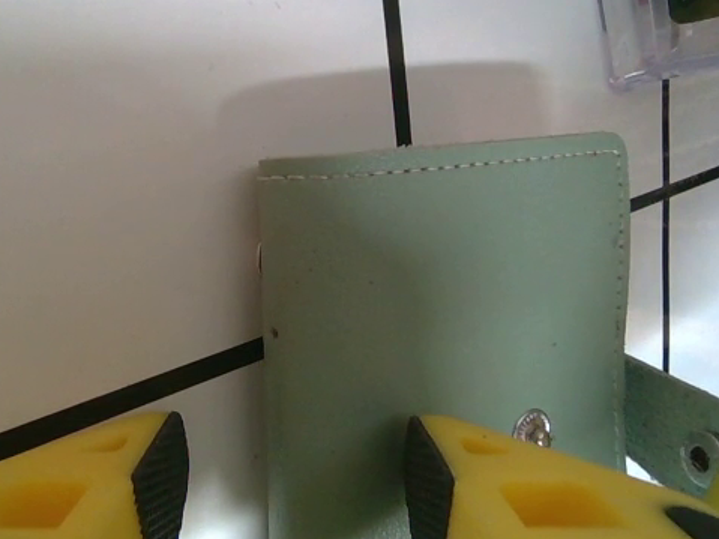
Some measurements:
Prompt: need to line up on the green cover seen at (445,281), how much each way
Don't use digits.
Response: one inch to the right and one inch up

